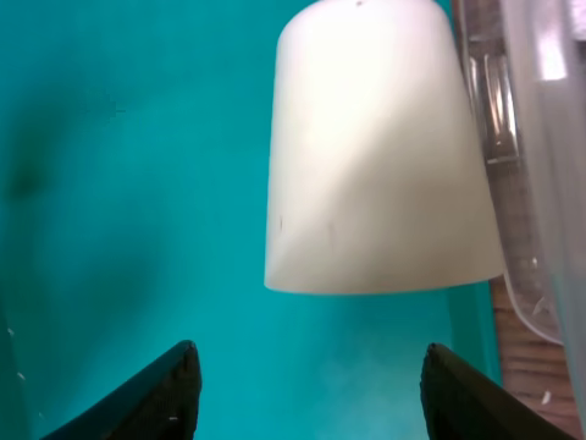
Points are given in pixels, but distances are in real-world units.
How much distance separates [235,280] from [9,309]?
17.2cm

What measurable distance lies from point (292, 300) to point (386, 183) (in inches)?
4.05

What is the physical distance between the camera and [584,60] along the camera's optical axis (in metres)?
0.132

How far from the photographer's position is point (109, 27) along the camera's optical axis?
0.208m

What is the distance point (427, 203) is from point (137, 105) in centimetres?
16.7

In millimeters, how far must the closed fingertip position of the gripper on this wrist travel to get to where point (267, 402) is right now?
122

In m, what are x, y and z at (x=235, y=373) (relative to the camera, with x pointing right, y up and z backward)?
(-0.030, -0.079, -0.206)

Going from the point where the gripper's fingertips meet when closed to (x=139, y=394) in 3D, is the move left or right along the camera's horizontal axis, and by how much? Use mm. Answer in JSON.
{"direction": "left", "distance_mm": 30}

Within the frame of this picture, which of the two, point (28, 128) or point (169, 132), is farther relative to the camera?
point (28, 128)

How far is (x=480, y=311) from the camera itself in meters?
0.149

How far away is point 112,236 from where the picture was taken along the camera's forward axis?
225 millimetres

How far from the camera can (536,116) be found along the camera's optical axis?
14.0 centimetres

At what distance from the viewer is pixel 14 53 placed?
0.235 m

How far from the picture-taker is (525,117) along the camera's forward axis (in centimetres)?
14.1

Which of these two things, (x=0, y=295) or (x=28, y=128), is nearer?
(x=28, y=128)

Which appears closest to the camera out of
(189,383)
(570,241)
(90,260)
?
(189,383)

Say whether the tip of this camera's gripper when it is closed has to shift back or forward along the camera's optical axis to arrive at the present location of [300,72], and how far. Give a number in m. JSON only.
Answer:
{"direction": "forward", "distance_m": 0.018}

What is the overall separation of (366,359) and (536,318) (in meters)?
0.072

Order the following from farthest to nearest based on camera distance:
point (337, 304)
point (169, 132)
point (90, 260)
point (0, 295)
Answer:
point (0, 295), point (90, 260), point (169, 132), point (337, 304)

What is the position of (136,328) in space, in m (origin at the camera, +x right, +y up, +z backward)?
(-0.088, -0.061, -0.227)

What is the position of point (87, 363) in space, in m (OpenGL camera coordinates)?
(-0.125, -0.087, -0.245)

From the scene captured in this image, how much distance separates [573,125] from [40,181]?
270 millimetres

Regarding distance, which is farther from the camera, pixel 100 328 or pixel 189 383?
pixel 100 328

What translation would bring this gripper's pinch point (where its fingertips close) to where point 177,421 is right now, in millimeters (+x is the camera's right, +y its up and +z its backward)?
(-28, -7, 12)

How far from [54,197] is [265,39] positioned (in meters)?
0.157

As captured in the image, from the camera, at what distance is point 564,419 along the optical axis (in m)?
0.153

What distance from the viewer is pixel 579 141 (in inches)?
5.35
